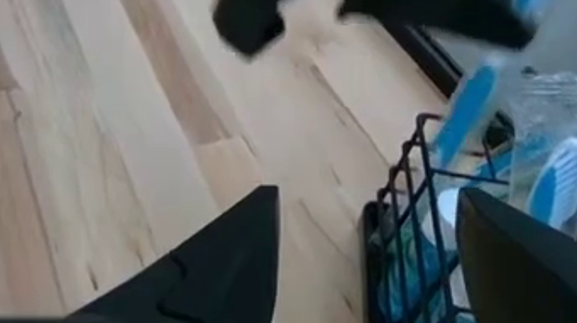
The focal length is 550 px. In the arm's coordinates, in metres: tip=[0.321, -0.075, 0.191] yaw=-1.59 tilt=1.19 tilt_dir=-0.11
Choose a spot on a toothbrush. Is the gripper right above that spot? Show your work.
Toothbrush: at (555, 198)
Where the gripper would land: below the picture
Gap right in the picture ~ 0.073 m
Gap up in the picture ~ 0.040 m
Picture right, in the arm's axes = (cos(yaw), sin(yaw)) = (cos(-1.59), sin(-1.59)) = (-0.019, -1.000)
Picture up, in the arm's axes = (-sin(yaw), cos(yaw)) = (1.000, -0.019)
Move = gap right * picture right + gap up * picture up = 0.073 * (-0.019, -1.000) + 0.040 * (1.000, -0.019) = (0.039, -0.074) m
New position = tip + move = (0.321, -0.075) + (0.039, -0.074) = (0.360, -0.149) m
Distance to move = sqrt(0.039**2 + (-0.074)**2) = 0.084 m
Lined up (within 0.02 m)? 0.084 >= 0.02, so no
